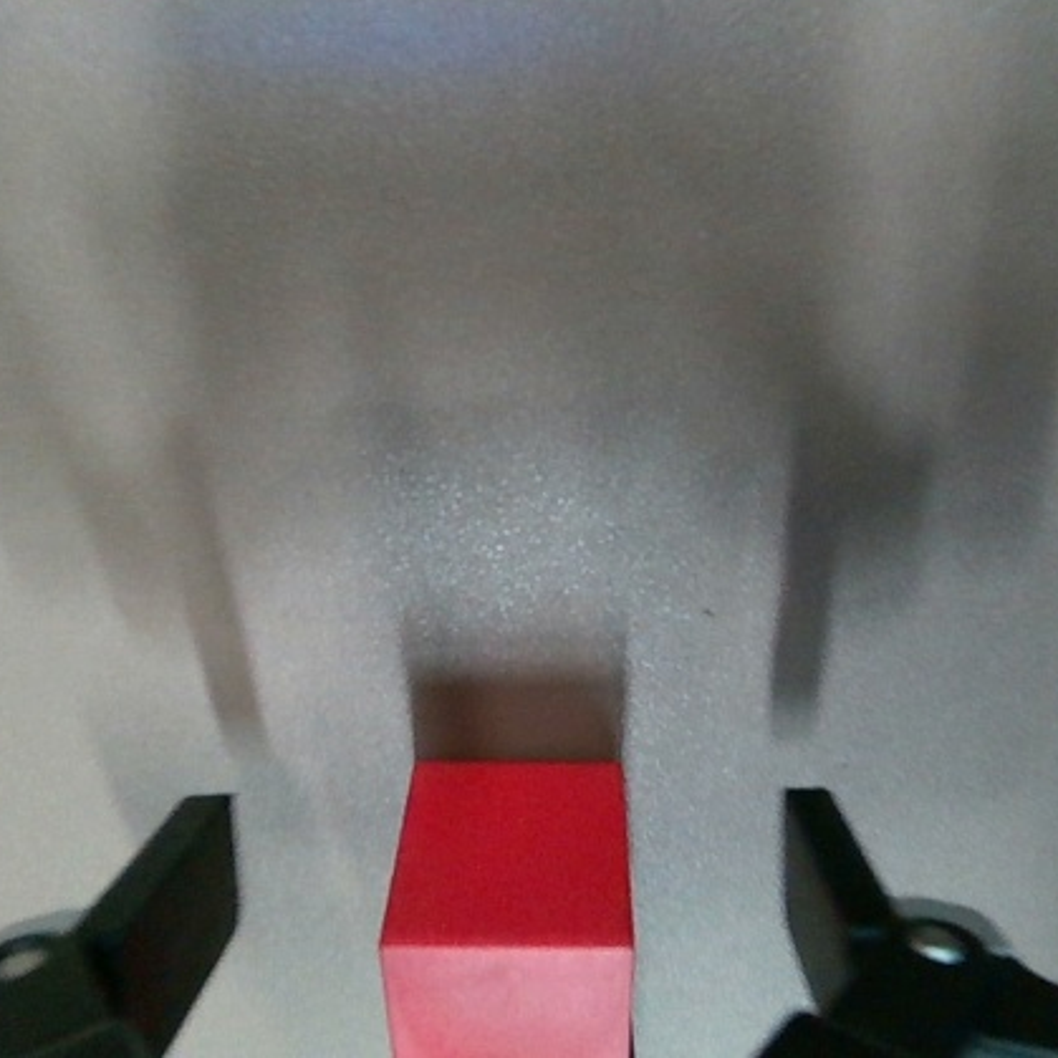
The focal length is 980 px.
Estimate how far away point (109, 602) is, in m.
0.150
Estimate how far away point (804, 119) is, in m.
0.119
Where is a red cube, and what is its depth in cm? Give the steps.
Position in the image: (508, 930)
Edges: (387, 910), (630, 910)
Apparent span = 630 − 387 = 243 px
True span ≈ 3.4 cm
Depth = focal length × true span ÷ apparent span = 980 × 3.4 ÷ 243 = 13.7 cm
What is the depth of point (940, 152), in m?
0.121
